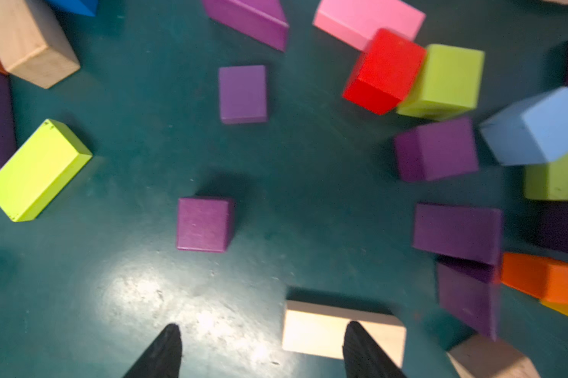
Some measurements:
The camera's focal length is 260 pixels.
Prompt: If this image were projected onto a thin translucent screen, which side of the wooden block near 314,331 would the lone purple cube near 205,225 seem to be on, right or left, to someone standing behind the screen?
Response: right

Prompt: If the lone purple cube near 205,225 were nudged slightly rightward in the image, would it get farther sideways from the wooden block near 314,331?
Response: no

